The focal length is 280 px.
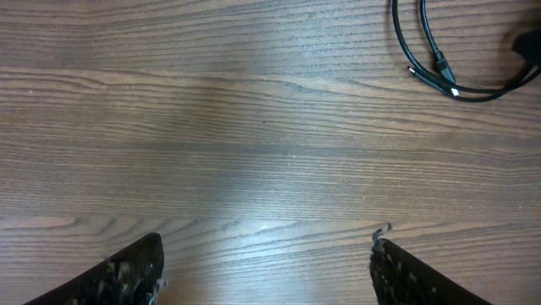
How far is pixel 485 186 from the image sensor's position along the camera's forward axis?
1.066ft

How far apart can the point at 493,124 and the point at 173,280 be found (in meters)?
0.419

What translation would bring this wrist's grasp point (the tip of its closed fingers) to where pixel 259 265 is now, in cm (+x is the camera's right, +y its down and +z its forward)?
(-1.3, 10.6, 24.6)

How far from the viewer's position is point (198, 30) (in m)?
0.264

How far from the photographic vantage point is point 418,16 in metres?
0.270

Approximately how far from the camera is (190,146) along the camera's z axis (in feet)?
0.969

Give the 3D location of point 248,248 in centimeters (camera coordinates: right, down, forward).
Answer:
(-2.8, 11.6, 33.4)

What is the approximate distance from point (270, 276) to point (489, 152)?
29.9cm

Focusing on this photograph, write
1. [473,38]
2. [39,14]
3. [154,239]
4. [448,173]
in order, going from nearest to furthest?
[154,239]
[39,14]
[473,38]
[448,173]

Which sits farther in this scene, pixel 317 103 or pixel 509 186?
pixel 509 186

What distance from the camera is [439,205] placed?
32.9cm

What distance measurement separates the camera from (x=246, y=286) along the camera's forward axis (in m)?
0.349

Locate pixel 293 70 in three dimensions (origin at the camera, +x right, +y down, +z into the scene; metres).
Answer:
(0.023, -0.084, 0.278)

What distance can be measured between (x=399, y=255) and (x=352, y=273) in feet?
1.007

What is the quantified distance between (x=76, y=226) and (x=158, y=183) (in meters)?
0.113

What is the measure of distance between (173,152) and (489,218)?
38.6 cm

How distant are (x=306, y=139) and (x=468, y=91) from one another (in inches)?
7.05

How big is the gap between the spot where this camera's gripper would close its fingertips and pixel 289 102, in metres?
0.211

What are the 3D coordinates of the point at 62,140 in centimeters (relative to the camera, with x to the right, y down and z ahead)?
(-22.0, -1.4, 28.7)

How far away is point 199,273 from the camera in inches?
13.40

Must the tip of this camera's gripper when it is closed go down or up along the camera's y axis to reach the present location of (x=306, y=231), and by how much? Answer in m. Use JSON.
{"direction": "down", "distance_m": 0.061}

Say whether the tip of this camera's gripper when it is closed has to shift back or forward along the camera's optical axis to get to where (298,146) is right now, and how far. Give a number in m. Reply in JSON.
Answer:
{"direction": "forward", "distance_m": 0.205}

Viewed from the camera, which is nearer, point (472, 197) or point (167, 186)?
point (167, 186)

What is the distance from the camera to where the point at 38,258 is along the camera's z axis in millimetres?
325

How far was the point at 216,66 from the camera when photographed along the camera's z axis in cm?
27.4

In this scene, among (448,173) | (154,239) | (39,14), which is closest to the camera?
(154,239)
